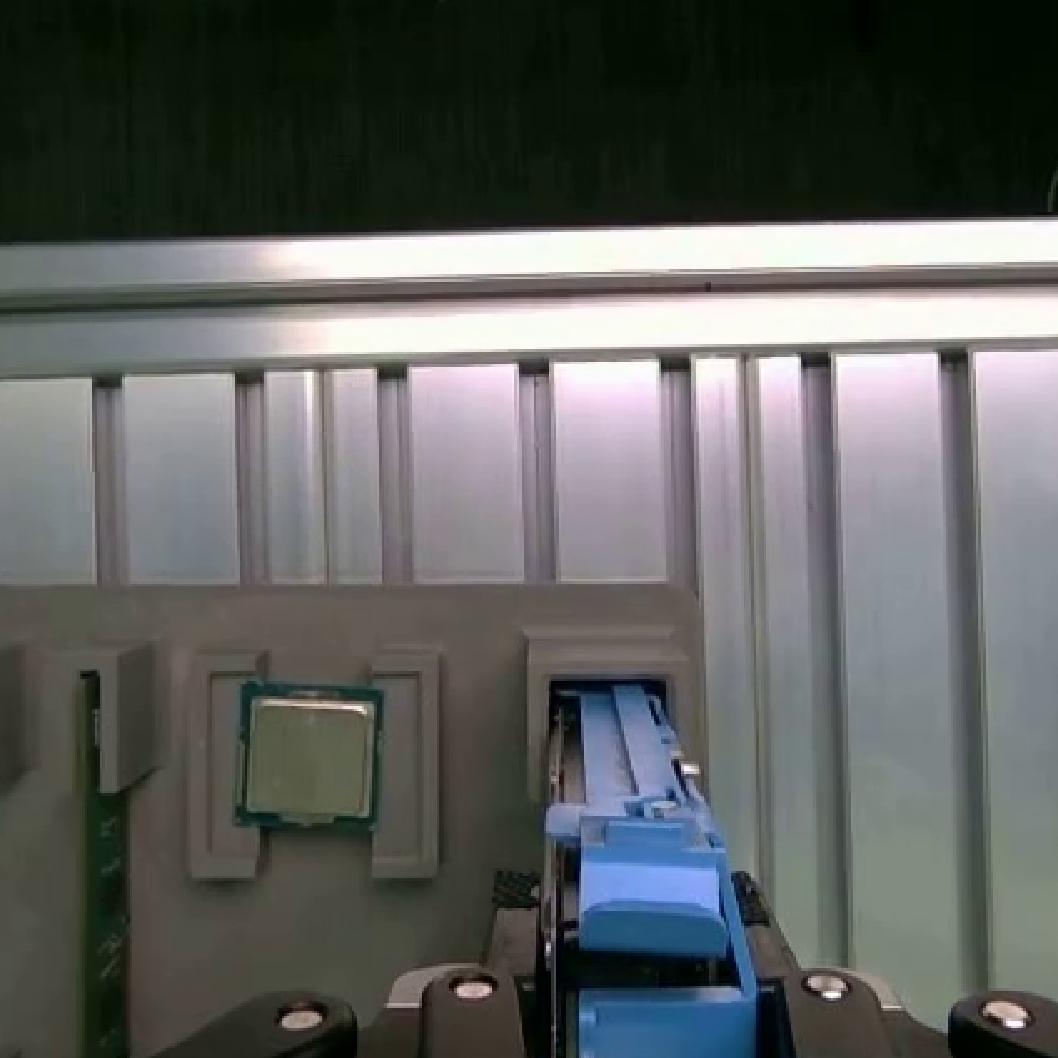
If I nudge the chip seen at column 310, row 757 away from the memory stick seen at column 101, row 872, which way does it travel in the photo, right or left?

right

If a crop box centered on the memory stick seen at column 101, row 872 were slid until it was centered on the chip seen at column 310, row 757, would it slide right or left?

right

